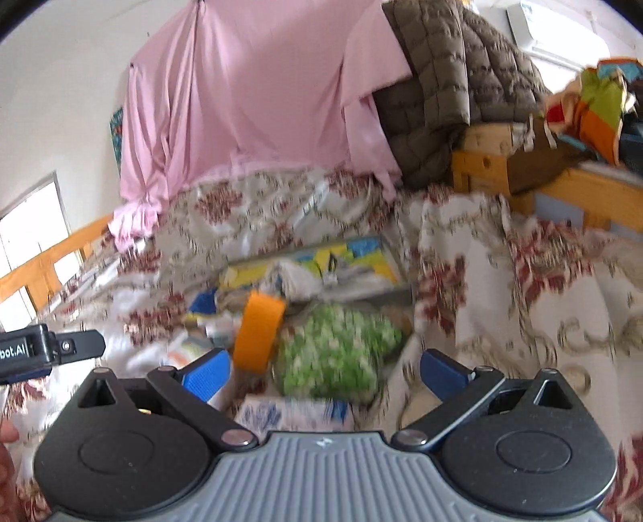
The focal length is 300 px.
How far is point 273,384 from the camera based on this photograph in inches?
13.63

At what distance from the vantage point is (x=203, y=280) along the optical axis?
62.4 centimetres

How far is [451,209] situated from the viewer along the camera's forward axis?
0.540 metres

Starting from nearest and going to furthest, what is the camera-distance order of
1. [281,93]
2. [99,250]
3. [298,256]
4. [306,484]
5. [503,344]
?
1. [306,484]
2. [503,344]
3. [298,256]
4. [99,250]
5. [281,93]

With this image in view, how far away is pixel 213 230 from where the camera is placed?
721mm

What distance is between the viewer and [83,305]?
42.8 centimetres

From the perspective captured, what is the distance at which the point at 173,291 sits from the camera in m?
0.575

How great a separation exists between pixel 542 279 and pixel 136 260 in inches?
33.77

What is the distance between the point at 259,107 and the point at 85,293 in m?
0.907

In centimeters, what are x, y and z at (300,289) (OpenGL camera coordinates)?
(-3.5, -1.5, -42.0)

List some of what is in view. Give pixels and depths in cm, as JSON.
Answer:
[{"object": "orange cup", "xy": [259, 333], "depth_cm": 31.3}]

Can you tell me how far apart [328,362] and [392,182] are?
66.0cm

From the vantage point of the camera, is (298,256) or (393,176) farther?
(393,176)

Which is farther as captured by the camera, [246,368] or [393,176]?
[393,176]

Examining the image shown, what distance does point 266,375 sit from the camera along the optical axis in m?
0.362

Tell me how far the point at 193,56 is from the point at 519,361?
144.1 cm

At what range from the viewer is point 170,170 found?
1.003 meters

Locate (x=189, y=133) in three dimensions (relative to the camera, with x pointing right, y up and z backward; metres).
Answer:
(-0.549, 0.584, -1.008)
